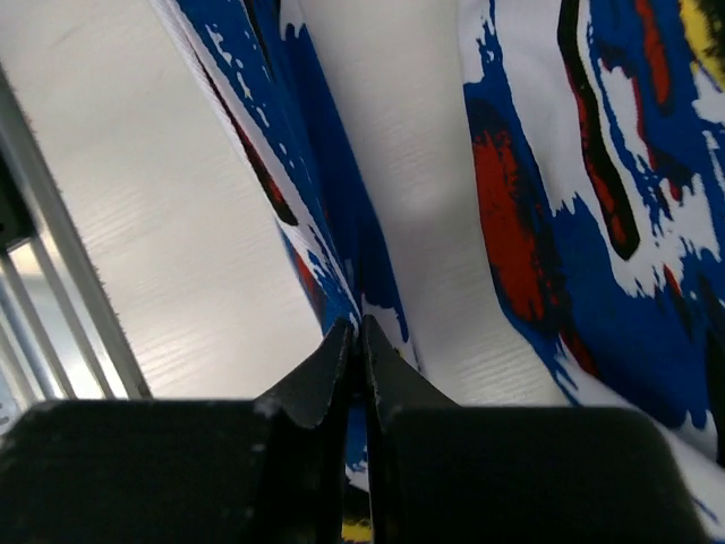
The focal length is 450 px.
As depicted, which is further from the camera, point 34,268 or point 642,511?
point 34,268

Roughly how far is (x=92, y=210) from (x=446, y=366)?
23.5 cm

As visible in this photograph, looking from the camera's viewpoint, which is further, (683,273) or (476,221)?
(476,221)

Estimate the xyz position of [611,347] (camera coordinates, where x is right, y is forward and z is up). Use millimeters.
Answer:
(102, 181, -31)

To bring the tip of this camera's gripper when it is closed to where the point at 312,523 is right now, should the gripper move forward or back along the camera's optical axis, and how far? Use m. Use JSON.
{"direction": "back", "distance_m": 0.091}

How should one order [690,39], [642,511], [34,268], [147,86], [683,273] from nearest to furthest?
[642,511]
[683,273]
[690,39]
[147,86]
[34,268]

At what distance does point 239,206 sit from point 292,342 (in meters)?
0.08

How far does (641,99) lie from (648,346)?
0.345 ft

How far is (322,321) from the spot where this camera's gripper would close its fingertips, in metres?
0.09

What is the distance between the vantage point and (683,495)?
0.03 metres

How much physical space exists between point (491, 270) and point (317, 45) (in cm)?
14.4

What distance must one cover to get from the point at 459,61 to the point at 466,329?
13.3 cm

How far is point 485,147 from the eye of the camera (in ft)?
0.67

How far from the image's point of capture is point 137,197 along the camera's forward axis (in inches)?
10.49

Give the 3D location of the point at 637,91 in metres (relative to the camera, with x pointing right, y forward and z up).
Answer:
(0.118, 0.190, 0.078)

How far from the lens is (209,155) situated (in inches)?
9.89

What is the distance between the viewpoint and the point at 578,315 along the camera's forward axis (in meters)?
0.19

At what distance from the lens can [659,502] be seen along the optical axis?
30mm

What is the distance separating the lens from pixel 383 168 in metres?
0.23

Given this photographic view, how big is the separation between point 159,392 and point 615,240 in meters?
0.27

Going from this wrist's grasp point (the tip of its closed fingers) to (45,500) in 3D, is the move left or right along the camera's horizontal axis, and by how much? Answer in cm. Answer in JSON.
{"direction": "left", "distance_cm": 1.9}

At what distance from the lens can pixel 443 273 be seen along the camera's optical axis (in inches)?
9.05

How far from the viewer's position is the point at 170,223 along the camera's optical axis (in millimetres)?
264

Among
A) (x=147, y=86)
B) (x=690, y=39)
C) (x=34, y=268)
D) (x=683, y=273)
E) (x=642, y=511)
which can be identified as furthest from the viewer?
(x=34, y=268)

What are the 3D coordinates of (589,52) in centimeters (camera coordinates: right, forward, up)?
(10.0, 19.6, 9.7)

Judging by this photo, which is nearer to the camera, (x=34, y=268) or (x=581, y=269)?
(x=581, y=269)

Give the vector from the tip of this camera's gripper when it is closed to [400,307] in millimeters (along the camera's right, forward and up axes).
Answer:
(22, 85, -1)
